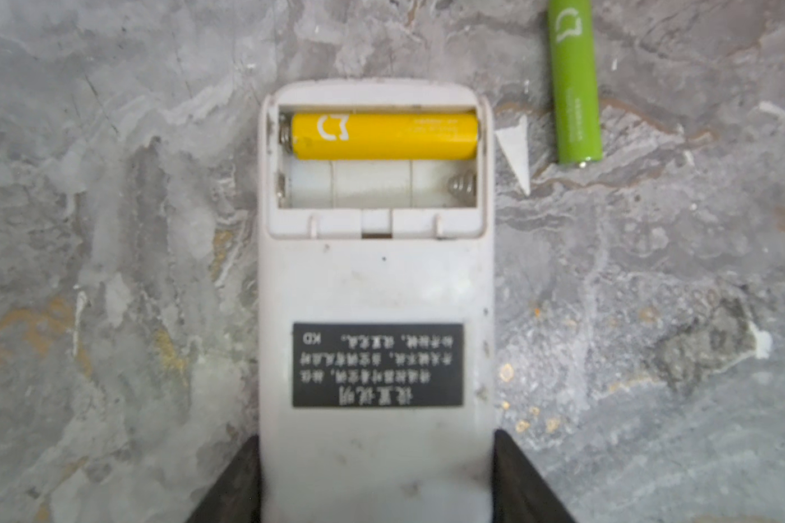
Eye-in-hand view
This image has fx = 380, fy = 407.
How far left or right should I steer the arm to line up with the green battery at (567, 6), in cm?

Right: 5.1 centimeters

I'd like to know the vertical offset, gripper frame, from my fingers' line to the yellow battery at (324, 134). [cm]

Up: 6.9 centimeters

Ignoring left-right and up-down, how far ahead of the fingers along the gripper's axis is the yellow battery at (324, 134), in cm?

2.5 centimeters

Along the approach direction, how far is the green battery at (567, 6) past the fingertips, in cm?

5.0 centimeters

Do you need to move left to be aligned with the yellow battery at (324, 134)?

Yes

How far vertically does the green battery at (567, 6) sit from the gripper's forward line, in the gripper's own frame, in cm?

Up: 9.4 centimeters

